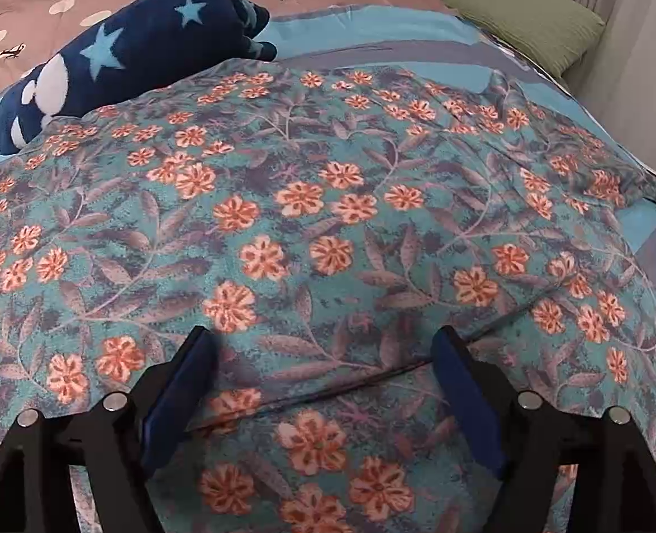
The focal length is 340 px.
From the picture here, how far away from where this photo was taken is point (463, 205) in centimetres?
15.5

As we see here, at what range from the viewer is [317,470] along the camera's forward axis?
8.8cm

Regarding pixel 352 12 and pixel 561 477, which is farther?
pixel 352 12

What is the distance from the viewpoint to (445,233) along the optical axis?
0.473 feet

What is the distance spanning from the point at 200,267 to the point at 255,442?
0.219 feet

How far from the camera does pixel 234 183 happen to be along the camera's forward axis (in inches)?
5.91

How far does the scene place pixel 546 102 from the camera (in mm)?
299

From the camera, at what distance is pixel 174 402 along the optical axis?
0.261ft

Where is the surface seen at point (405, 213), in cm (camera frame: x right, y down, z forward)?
(3.5, -2.3, 14.9)

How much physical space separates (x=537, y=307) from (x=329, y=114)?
152 millimetres

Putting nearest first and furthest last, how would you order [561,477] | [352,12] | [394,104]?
[561,477] < [394,104] < [352,12]

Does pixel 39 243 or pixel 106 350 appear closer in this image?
pixel 106 350

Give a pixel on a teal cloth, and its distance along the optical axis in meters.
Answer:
(329, 226), 0.140 meters

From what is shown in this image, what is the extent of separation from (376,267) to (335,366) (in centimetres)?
4.3

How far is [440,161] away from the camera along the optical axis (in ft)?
0.568

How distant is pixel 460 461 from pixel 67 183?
22.0 centimetres

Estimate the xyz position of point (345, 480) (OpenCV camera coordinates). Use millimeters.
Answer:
(5, 63, 86)

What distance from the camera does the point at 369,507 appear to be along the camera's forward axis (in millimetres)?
81

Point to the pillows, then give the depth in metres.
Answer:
(525, 8), 0.668 metres
